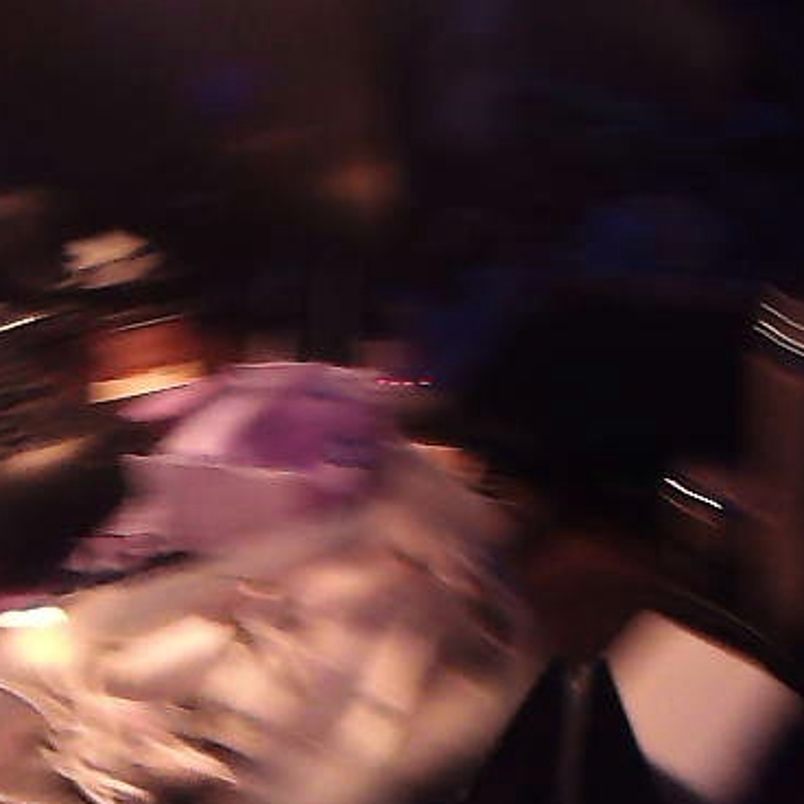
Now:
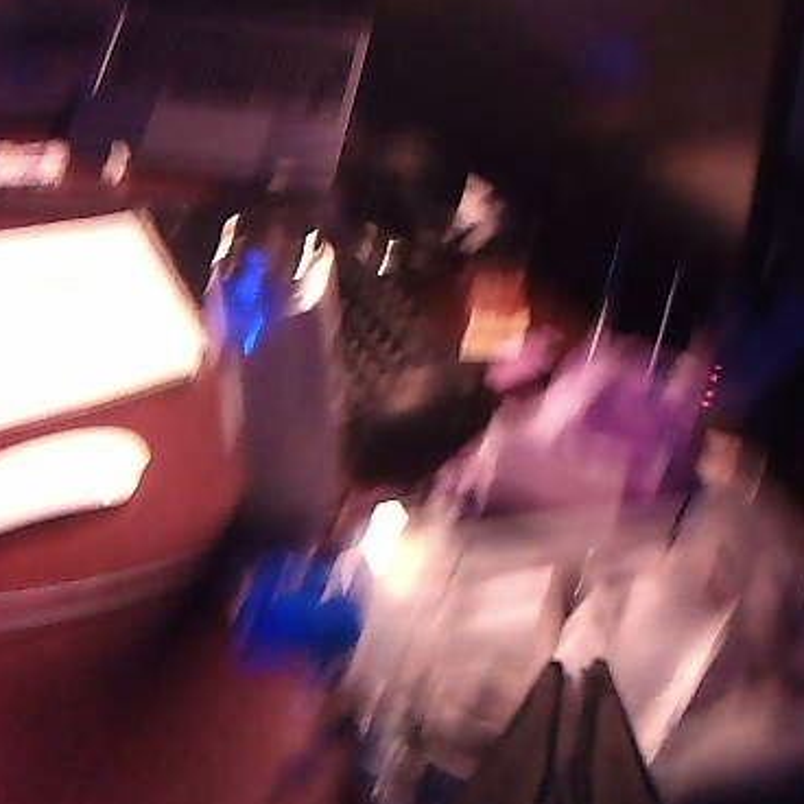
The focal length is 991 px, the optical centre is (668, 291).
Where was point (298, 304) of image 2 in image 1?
out of view
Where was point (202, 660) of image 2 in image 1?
out of view
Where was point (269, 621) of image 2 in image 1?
out of view
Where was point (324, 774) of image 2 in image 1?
out of view
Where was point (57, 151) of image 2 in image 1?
out of view
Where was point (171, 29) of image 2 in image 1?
out of view
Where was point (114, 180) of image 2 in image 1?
out of view
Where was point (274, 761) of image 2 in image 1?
out of view
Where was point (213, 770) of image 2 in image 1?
out of view
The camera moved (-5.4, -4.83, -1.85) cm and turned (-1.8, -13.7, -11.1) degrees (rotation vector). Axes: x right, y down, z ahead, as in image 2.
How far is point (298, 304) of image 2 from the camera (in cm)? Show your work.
Match in image 1: out of view, so can't triangulate
Estimated depth ≈ 58.1 cm
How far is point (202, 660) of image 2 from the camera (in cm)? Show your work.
Match in image 1: out of view, so can't triangulate
Estimated depth ≈ 55.1 cm
